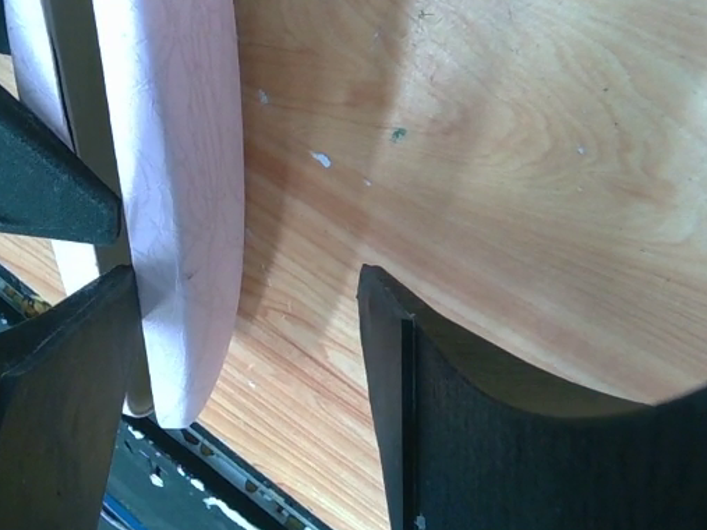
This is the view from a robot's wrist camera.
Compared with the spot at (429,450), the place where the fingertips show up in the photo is higher.
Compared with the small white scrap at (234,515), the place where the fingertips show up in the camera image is higher.
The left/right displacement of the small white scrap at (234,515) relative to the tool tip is 0.010 m left.
